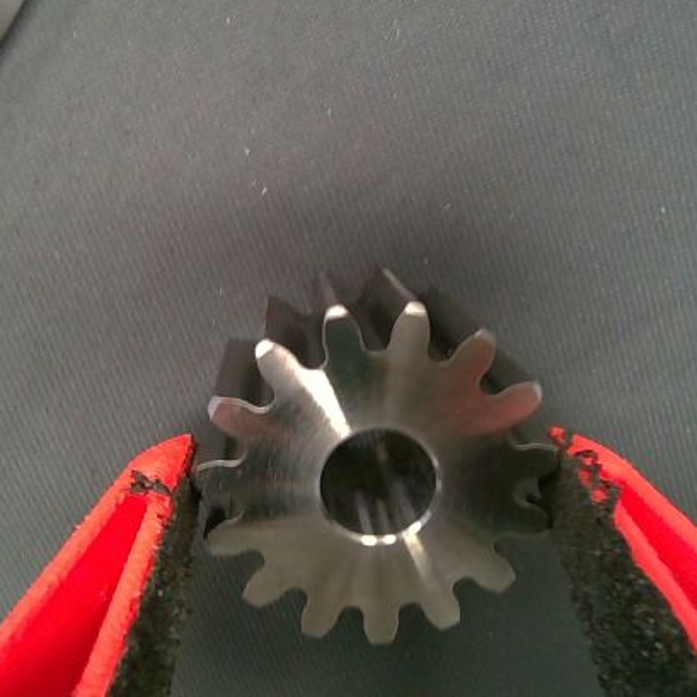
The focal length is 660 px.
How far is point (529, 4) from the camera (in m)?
0.107
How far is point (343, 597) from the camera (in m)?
0.086
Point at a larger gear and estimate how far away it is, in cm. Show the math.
Pixel: (374, 476)
Endpoints: (220, 379), (500, 534)
Apparent size = sqrt((500 - 220)**2 + (534 - 379)**2) = 320 px
Physical size ~ 4.2 cm
Distance from the camera = focal length * physical size / apparent size = 660 * 4.2 / 320 = 8.7 cm
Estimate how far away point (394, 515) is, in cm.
8.6
